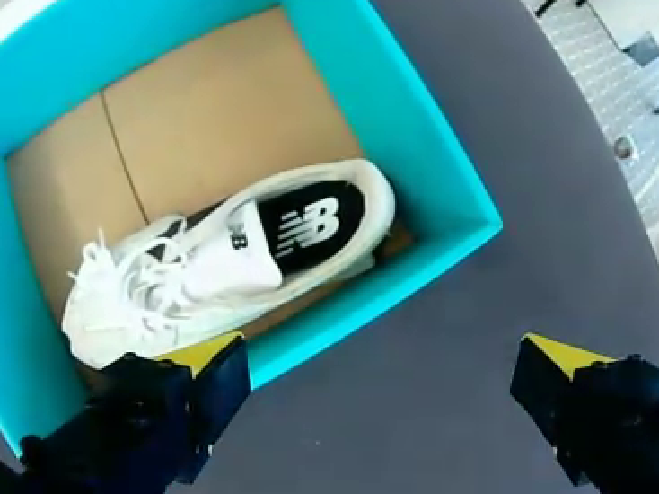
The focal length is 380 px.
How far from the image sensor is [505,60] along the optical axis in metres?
0.38

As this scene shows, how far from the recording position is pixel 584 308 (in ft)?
1.21

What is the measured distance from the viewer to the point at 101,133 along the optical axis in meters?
0.31

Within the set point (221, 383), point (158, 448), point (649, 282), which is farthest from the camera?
point (649, 282)

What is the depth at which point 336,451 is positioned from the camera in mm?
328

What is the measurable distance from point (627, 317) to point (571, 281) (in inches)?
4.87

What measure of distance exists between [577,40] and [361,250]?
6.009ft

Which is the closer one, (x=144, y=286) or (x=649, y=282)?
(x=144, y=286)

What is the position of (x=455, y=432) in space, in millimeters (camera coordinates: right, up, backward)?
(121, -194, -341)

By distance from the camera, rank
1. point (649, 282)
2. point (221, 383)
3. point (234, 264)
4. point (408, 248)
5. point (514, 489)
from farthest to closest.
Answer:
point (649, 282), point (514, 489), point (408, 248), point (234, 264), point (221, 383)

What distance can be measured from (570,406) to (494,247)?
0.31 metres

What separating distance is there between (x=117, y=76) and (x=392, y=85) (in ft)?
0.91

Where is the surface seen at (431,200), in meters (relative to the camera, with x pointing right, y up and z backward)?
(0.074, 0.034, -0.267)

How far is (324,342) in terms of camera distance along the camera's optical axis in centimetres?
19.8

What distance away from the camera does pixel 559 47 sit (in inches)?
50.61

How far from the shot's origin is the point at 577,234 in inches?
14.63

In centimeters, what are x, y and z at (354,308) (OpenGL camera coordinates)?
(1.4, -3.5, -21.4)

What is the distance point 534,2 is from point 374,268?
1739 millimetres

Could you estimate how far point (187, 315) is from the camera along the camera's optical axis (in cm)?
23.2

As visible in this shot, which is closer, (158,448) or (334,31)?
(158,448)

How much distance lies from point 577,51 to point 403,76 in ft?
5.66

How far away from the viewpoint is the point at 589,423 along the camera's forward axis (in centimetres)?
6.3
